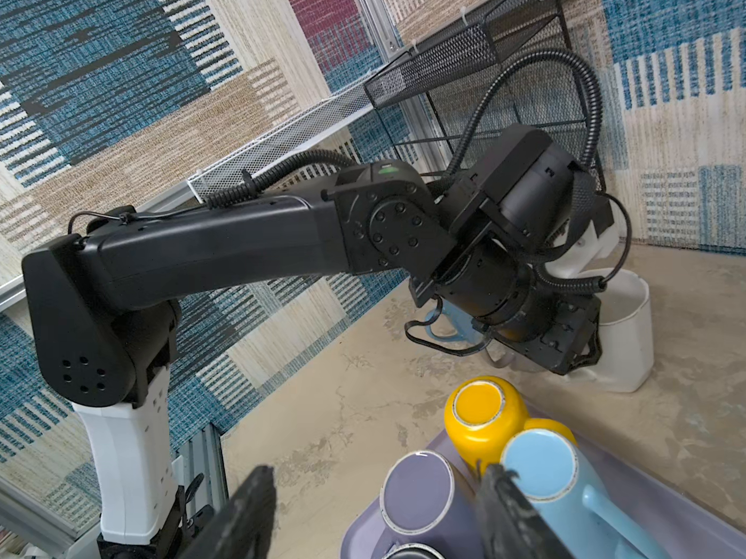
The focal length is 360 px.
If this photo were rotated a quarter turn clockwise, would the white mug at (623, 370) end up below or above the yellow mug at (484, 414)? Below
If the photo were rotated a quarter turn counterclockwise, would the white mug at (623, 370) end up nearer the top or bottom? Top
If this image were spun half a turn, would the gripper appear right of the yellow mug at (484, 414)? Yes
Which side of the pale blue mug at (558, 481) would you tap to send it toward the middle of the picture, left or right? Right
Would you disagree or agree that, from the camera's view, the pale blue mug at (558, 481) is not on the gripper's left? Agree
